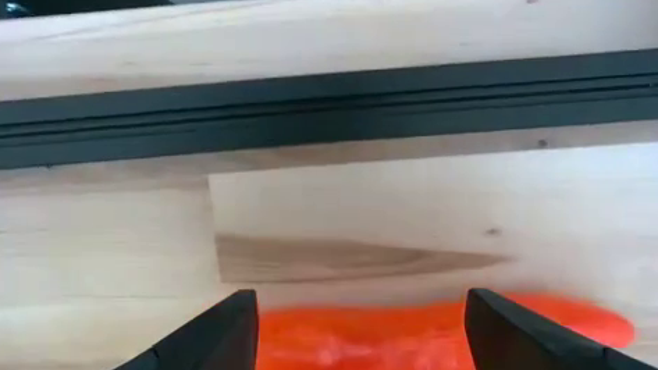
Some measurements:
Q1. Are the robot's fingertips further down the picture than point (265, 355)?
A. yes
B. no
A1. B.

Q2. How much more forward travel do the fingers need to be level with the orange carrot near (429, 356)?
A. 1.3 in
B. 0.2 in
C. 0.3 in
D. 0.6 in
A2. A.

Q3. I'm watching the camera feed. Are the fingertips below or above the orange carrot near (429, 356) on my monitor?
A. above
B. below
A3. A.

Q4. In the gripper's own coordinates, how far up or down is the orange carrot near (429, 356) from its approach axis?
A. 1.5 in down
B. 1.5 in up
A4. A.

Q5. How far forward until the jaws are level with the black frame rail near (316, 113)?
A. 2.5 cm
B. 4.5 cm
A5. B.

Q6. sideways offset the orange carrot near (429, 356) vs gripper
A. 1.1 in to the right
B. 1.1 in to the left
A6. A.

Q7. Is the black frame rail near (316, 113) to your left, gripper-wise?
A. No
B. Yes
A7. B.

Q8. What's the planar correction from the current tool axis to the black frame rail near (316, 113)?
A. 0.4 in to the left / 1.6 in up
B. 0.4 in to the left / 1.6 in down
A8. A.

